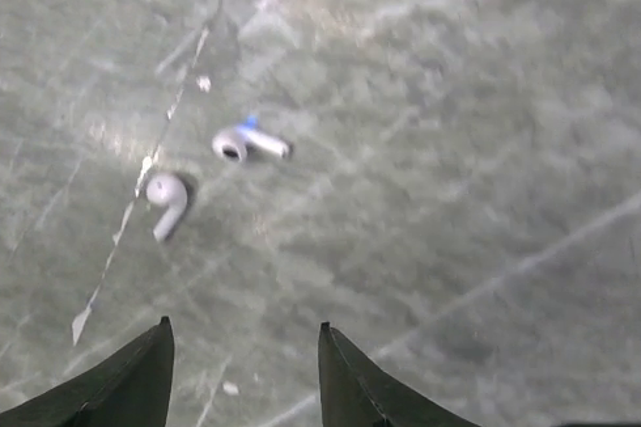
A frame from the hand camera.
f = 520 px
How far does the hand need to go straight ahead to be even with the white earbud at pixel (166, 191) in centimetres? Just the number.
9.0

Which way, and how far, should the hand shift sideways to be centered on the white earbud at pixel (166, 191) in centimetres?
left by 3.7

